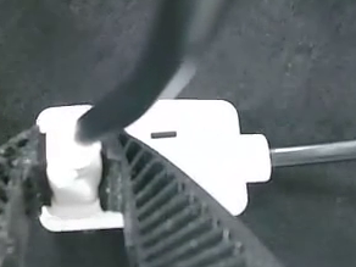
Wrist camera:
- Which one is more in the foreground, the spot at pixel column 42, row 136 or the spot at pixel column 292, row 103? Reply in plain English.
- Of the spot at pixel column 42, row 136 and the spot at pixel column 292, row 103, the shallower in depth is the spot at pixel column 42, row 136.
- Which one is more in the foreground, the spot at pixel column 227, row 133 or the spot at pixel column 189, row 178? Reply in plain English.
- Of the spot at pixel column 227, row 133 and the spot at pixel column 189, row 178, the shallower in depth is the spot at pixel column 189, row 178.
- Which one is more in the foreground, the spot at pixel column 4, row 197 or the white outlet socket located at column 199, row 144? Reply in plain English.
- Of the spot at pixel column 4, row 197 and the white outlet socket located at column 199, row 144, the shallower in depth is the spot at pixel column 4, row 197.
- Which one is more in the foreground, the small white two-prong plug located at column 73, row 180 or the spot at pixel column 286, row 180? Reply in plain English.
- Of the small white two-prong plug located at column 73, row 180 and the spot at pixel column 286, row 180, the shallower in depth is the small white two-prong plug located at column 73, row 180.
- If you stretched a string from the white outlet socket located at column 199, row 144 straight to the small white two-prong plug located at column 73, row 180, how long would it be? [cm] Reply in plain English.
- A straight line from the white outlet socket located at column 199, row 144 to the small white two-prong plug located at column 73, row 180 would be 3.2cm long.
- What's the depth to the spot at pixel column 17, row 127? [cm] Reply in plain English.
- In this image, the depth of the spot at pixel column 17, row 127 is roughly 15.0cm.
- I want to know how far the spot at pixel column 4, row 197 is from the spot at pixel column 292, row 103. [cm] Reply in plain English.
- Measured in 3D, the distance from the spot at pixel column 4, row 197 to the spot at pixel column 292, row 103 is 8.6cm.
